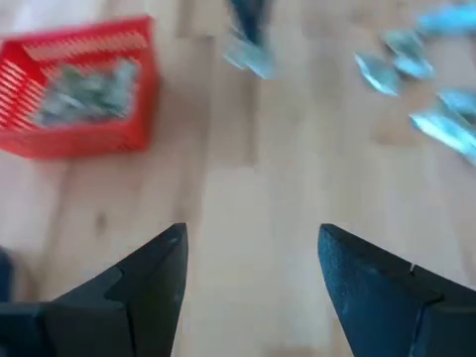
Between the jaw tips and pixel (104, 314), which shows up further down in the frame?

Pixel (104, 314) is further down in the frame.

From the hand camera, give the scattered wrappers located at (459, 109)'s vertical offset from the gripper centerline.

Target offset 0.026 m up.

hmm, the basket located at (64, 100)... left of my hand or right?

The basket located at (64, 100)? left.

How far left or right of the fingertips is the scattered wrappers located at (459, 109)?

Looks like 0.161 m right.

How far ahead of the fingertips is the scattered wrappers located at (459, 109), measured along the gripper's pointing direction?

0.141 m or so.

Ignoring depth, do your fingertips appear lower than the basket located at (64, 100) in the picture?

Yes.

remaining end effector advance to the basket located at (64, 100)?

0.202 m from the fingertips.

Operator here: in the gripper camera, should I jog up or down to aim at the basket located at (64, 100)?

Move up in the image.

